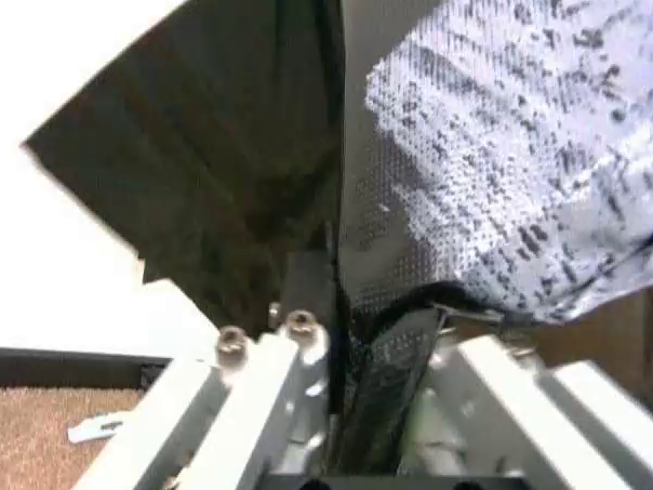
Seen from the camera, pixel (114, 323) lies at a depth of 0.484 metres.
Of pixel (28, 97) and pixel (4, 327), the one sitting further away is pixel (4, 327).
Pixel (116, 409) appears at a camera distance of 0.501 metres.
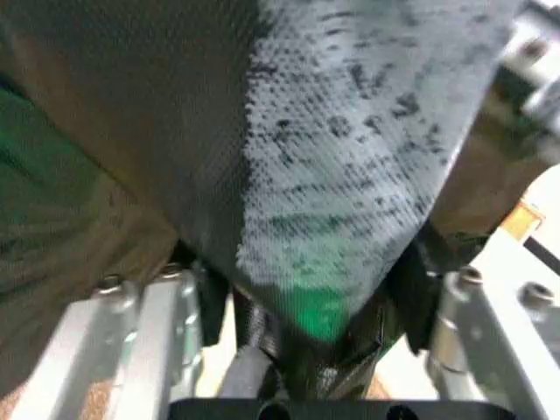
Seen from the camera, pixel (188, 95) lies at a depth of 0.077 metres.
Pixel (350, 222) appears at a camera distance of 0.088 metres.
